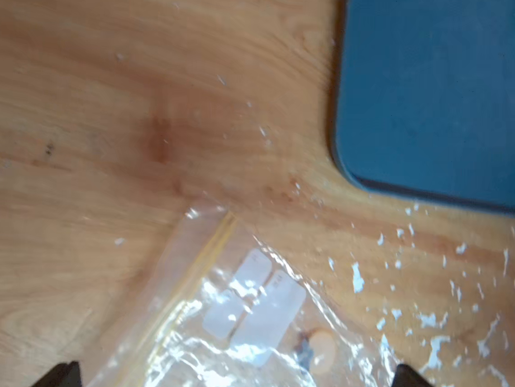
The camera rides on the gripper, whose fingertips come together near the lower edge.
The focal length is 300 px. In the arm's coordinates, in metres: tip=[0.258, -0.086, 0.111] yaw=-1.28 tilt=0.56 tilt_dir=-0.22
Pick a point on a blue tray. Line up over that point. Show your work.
Blue tray: at (455, 85)
Where the gripper would land: (190, 296)
Gap right in the picture ≈ 0.204 m
Gap up in the picture ≈ 0.138 m
Picture right, in the arm's axes = (cos(yaw), sin(yaw)) = (cos(-1.28), sin(-1.28)) = (0.287, -0.958)
Picture up, in the arm's axes = (-sin(yaw), cos(yaw)) = (0.958, 0.287)
Move = gap right × picture right + gap up × picture up = 0.204 × (0.287, -0.958) + 0.138 × (0.958, 0.287) = (0.191, -0.156) m
Target = tip + move = (0.258, -0.086) + (0.191, -0.156) = (0.449, -0.242) m
Distance to move = √(0.191² + (-0.156)²) = 0.247 m
Lined up before the move (within 0.02 m)? 0.247 ≥ 0.02, so no
